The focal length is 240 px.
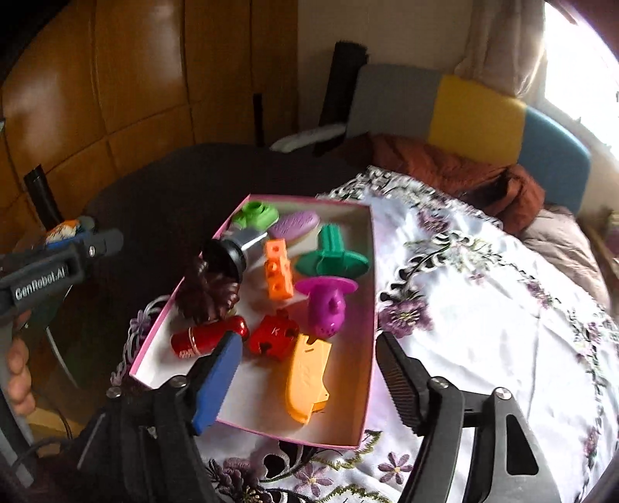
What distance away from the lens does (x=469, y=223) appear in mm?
368

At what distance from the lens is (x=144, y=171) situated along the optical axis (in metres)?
0.60

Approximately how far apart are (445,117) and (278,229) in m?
0.88

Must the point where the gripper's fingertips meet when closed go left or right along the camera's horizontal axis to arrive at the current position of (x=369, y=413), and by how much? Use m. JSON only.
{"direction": "right", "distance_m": 0.048}

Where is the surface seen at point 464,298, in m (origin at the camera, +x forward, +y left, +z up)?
(0.248, -0.194, -0.034)

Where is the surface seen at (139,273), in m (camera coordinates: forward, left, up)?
(0.275, 0.236, -0.004)

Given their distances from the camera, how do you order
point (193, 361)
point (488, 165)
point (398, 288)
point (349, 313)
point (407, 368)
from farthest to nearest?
point (488, 165) > point (398, 288) > point (349, 313) > point (193, 361) > point (407, 368)

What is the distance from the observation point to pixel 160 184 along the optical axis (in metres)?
0.49

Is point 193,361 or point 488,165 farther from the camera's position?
point 488,165

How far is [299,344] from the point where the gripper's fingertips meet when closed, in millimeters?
52

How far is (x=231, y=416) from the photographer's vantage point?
0.16 metres

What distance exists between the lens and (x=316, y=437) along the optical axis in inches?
5.83

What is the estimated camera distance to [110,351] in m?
0.20

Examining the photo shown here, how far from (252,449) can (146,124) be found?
104.6cm

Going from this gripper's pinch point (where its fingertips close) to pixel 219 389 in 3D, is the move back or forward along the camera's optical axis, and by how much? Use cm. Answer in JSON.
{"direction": "back", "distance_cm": 4.7}

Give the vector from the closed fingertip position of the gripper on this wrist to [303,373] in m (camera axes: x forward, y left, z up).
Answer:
(0.031, 0.004, -0.037)

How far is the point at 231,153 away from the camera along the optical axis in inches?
24.12

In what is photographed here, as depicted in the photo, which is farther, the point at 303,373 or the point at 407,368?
the point at 303,373

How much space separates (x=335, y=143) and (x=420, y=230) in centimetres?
80.7

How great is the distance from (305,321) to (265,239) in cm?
10.4

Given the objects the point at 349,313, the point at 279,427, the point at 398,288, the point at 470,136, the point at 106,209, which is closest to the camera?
the point at 279,427

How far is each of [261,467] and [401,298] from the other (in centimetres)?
21.8

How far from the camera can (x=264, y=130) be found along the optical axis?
1178mm

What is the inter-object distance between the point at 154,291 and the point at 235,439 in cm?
20.2

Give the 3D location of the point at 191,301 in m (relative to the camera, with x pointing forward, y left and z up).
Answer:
(0.198, 0.106, -0.027)

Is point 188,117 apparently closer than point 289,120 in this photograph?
Yes

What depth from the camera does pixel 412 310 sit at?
23.4 centimetres
